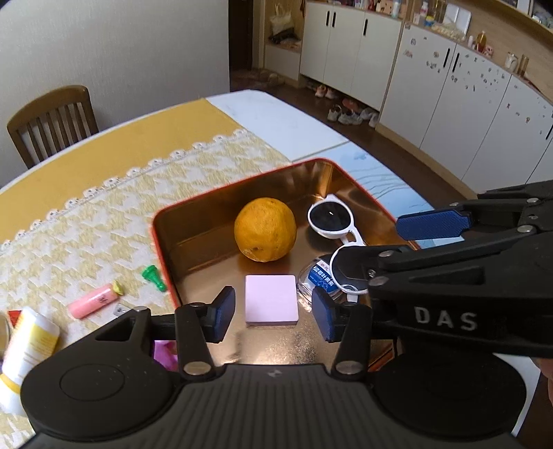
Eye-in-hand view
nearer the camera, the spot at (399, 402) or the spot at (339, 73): The spot at (399, 402)
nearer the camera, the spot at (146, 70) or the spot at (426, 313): The spot at (426, 313)
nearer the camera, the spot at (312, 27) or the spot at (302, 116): The spot at (302, 116)
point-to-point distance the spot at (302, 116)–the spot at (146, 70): 34.3 in
